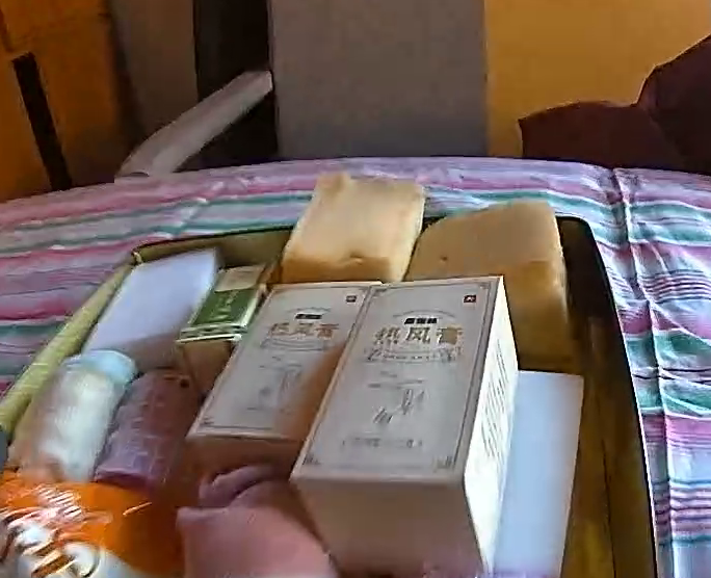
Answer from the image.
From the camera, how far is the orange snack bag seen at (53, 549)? 18.5 centimeters
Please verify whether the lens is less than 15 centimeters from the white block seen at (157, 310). No
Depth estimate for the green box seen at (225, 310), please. 28.2 centimeters
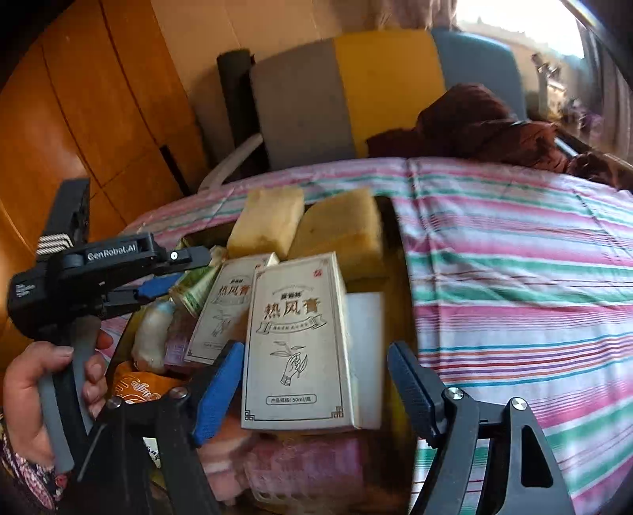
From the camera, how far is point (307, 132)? 82.2 centimeters
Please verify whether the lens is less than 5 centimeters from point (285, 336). No
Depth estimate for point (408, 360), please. 9.3 centimeters
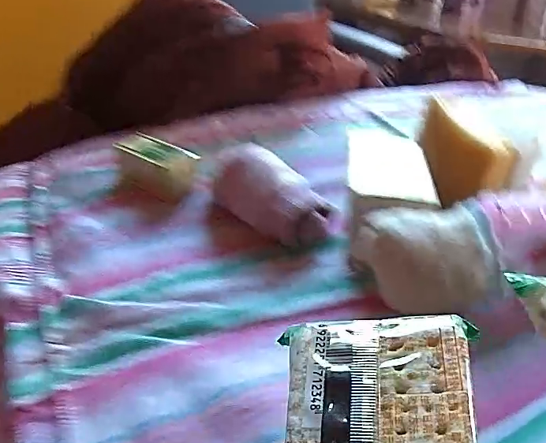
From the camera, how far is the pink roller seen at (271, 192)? 31.0 centimeters
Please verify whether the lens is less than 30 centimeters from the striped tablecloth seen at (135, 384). Yes
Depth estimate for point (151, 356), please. 23.2 centimeters
